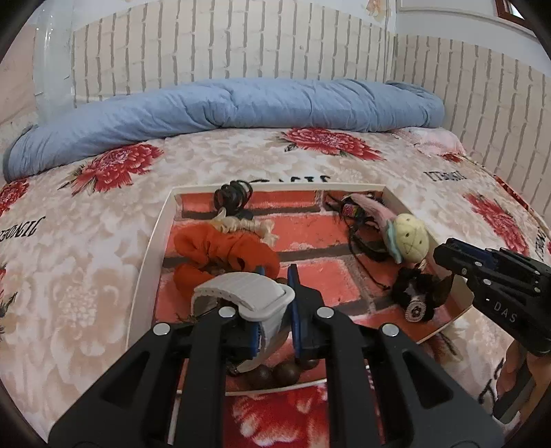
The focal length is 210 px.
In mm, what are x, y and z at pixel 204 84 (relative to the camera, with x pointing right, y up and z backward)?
(-242, 457, -586)

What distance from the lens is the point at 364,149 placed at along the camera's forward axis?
537 millimetres

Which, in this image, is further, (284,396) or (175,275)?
(175,275)

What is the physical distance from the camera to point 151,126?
19.29 inches

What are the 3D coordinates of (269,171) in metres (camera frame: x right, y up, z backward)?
(-0.011, 0.087, -0.378)

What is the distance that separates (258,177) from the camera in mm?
356

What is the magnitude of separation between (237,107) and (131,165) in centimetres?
34.0

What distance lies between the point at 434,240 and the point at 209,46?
1.072 metres

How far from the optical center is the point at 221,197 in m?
0.235

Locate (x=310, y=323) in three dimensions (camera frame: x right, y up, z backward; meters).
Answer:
(0.014, -0.041, -0.077)

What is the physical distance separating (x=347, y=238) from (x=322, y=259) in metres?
0.053

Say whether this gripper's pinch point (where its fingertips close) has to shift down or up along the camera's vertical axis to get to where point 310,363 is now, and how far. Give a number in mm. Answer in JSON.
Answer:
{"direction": "down", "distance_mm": 70}

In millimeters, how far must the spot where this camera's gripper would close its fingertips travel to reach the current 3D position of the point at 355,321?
101

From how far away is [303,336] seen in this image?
2.75 inches

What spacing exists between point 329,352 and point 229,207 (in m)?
0.200

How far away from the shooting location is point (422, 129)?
685 mm

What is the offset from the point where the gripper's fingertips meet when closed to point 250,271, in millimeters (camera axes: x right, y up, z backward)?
(-19, -4, -27)

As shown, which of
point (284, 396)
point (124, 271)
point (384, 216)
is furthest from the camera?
point (384, 216)

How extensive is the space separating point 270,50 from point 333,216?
0.960m

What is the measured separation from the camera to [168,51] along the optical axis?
64.3 cm

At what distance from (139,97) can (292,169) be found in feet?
1.887

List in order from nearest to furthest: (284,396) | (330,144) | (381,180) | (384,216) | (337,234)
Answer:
(284,396) < (384,216) < (337,234) < (381,180) < (330,144)

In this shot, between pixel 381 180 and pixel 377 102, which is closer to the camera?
pixel 381 180

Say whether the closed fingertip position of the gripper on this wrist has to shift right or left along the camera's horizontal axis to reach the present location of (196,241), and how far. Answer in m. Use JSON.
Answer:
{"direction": "left", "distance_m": 0.069}

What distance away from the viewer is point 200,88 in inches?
21.58

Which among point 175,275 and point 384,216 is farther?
point 384,216

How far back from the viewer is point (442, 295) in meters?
0.155
